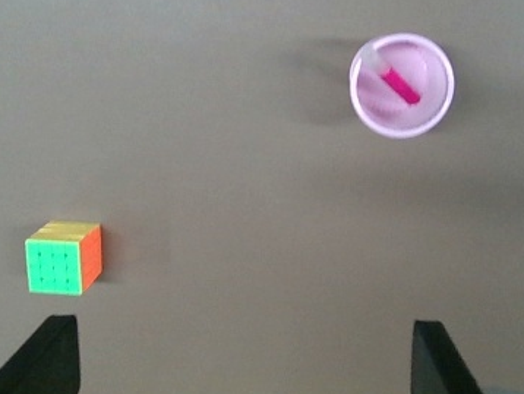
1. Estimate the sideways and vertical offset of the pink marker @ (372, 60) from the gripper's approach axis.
right: 8.8 centimetres; up: 10.1 centimetres
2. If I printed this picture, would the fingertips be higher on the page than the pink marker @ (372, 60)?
no
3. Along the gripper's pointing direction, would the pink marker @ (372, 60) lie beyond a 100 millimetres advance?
yes
